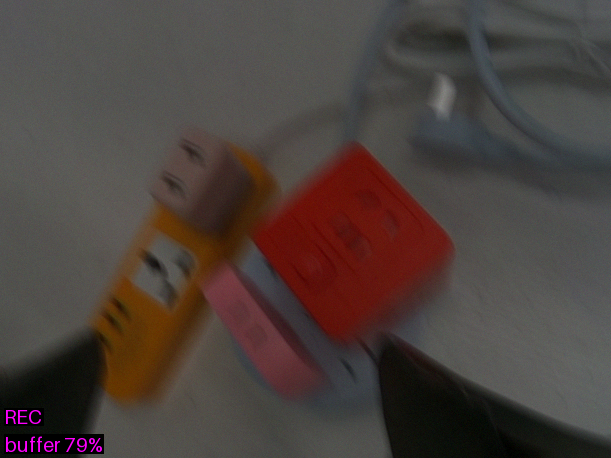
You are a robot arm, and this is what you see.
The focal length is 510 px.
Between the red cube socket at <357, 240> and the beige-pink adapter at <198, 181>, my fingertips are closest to the red cube socket.
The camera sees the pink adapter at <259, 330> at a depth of 8 inches.
